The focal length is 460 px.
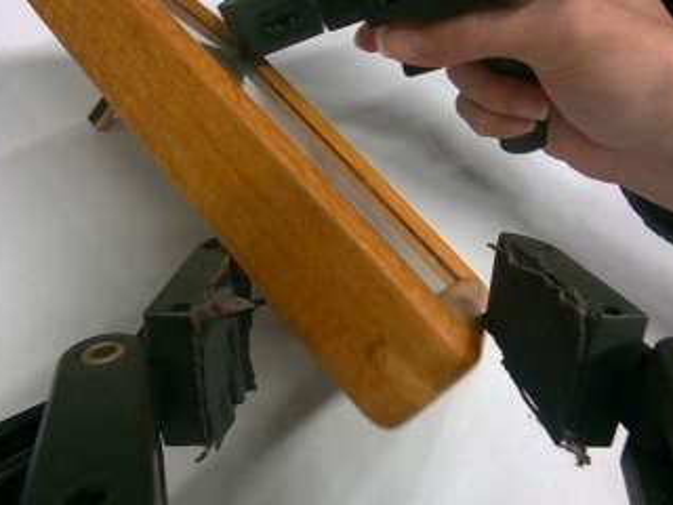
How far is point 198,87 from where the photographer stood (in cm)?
9.0

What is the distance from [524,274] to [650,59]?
0.378 ft

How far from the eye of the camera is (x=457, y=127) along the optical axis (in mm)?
281

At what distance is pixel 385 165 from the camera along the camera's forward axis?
0.234 metres

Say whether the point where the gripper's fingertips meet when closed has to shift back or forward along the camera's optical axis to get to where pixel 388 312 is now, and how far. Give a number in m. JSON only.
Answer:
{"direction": "back", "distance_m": 0.034}

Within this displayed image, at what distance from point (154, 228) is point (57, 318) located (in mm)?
44

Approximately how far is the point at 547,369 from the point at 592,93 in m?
0.125

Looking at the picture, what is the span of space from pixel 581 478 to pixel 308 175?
15.8 centimetres

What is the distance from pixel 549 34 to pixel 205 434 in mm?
160

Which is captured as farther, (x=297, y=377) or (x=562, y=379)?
(x=297, y=377)

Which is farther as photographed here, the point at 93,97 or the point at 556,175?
the point at 556,175

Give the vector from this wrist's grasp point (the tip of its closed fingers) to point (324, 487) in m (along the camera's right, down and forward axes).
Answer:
(-0.011, 0.061, 0.019)

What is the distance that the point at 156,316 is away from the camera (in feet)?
0.227

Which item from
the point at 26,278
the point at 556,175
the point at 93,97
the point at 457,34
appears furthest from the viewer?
the point at 556,175

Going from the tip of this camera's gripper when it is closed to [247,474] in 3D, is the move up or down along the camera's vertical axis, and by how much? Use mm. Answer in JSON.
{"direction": "down", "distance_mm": 55}

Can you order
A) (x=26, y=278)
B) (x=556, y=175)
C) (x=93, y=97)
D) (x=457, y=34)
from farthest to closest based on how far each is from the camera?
1. (x=556, y=175)
2. (x=93, y=97)
3. (x=457, y=34)
4. (x=26, y=278)

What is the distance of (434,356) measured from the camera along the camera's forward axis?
0.258 ft

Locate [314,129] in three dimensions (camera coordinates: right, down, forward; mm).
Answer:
(-8, -45, 168)

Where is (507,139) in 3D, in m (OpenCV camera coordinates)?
(0.080, -0.052, 0.213)

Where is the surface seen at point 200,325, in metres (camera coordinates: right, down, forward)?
(-0.021, 0.011, 0.070)

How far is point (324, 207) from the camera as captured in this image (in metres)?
0.083

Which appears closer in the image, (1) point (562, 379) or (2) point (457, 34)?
(1) point (562, 379)

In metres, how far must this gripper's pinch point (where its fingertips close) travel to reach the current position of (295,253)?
0.034

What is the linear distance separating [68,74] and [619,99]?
8.53 inches

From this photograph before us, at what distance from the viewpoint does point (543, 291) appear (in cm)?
8.2

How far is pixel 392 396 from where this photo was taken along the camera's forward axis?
3.15 inches

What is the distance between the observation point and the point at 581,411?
0.247 feet
